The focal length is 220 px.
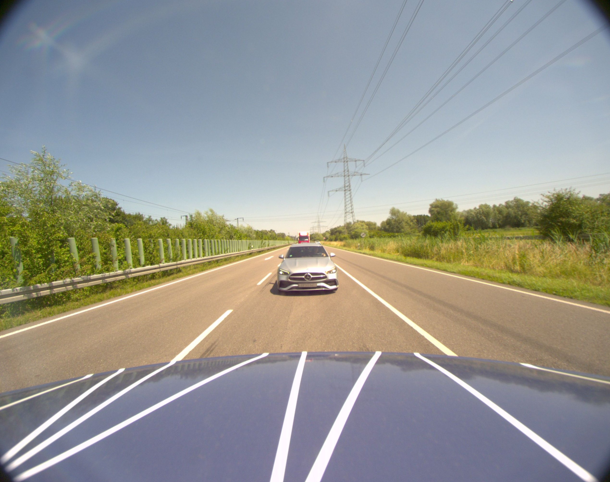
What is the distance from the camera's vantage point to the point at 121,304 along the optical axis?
6.80 metres

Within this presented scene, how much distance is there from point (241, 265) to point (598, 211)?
22.8m

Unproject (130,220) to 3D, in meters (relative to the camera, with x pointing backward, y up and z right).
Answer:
(-49.91, 4.59, -39.90)

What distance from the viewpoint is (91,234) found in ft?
34.9

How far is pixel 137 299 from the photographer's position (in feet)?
23.3

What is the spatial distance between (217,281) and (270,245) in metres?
33.7

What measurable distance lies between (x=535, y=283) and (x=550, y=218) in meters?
12.9

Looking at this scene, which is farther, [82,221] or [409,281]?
[82,221]

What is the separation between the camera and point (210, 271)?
1336 cm

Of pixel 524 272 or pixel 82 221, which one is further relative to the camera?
pixel 82 221

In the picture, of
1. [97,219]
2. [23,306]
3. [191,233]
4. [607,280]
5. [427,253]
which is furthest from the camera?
[191,233]

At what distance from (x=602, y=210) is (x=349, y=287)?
17289 millimetres

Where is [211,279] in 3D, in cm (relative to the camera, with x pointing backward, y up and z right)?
(-1040, -184, -446)

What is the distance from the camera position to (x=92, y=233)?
1027cm

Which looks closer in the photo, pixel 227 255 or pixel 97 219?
pixel 97 219

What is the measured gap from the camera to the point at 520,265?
8.43 m

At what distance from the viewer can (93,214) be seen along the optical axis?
11.0 metres

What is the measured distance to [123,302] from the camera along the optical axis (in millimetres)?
6778

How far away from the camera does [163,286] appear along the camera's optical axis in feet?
30.0

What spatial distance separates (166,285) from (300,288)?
22.6ft

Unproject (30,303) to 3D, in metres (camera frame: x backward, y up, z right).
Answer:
(-5.25, -1.50, -6.62)

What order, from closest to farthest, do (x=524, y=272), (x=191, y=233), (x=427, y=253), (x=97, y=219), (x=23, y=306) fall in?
(x=23, y=306), (x=524, y=272), (x=97, y=219), (x=427, y=253), (x=191, y=233)

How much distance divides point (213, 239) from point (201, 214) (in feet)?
24.7
